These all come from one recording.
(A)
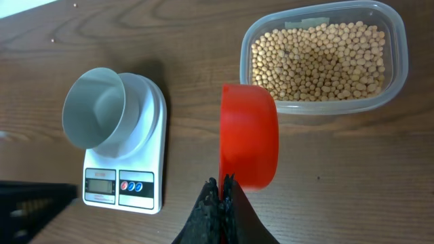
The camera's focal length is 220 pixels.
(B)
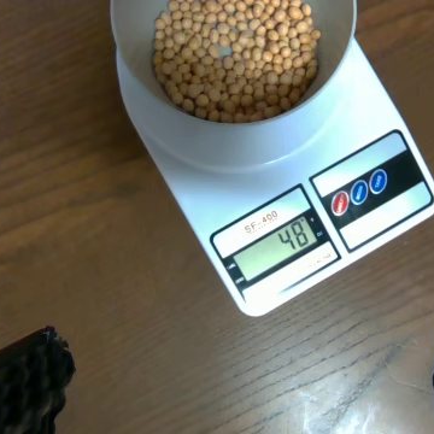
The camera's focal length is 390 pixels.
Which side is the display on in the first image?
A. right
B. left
B

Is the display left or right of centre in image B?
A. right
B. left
A

